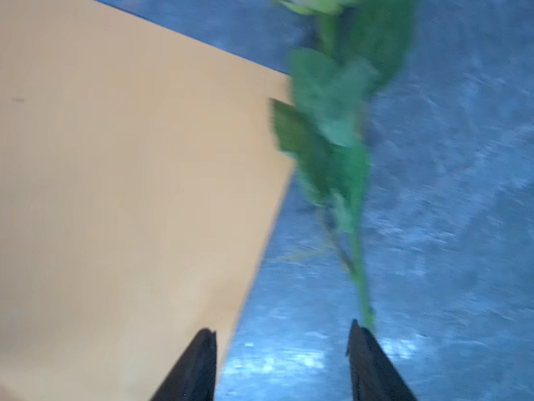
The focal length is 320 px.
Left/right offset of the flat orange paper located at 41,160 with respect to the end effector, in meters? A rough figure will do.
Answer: left 0.16 m
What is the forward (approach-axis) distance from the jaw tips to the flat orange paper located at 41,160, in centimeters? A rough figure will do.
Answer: 14 cm
